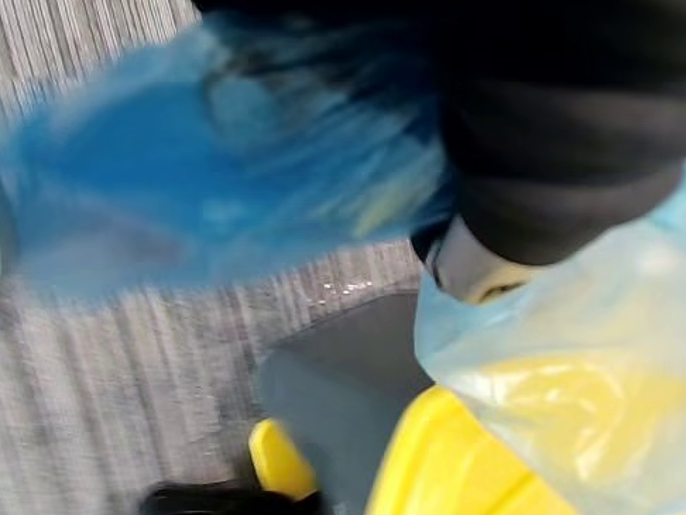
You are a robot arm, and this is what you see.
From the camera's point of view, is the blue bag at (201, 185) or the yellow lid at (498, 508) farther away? yellow lid
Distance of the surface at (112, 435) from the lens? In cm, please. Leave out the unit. 51.0
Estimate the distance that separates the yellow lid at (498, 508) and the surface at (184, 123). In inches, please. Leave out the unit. 8.8
